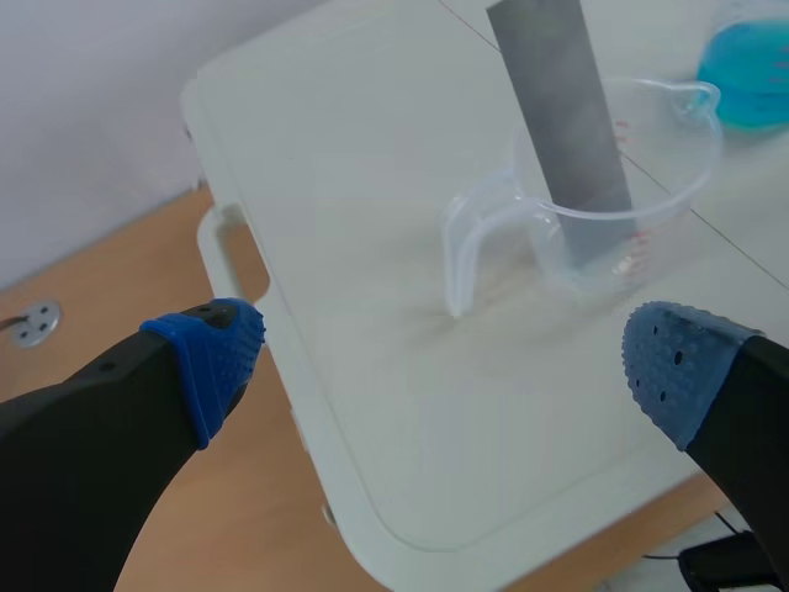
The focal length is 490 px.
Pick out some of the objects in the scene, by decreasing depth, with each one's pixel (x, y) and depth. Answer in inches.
- clear plastic measuring cup: [668, 136], 12.7 in
- beaker with blue liquid: [746, 56], 12.2 in
- gray metal strip: [546, 48], 9.0 in

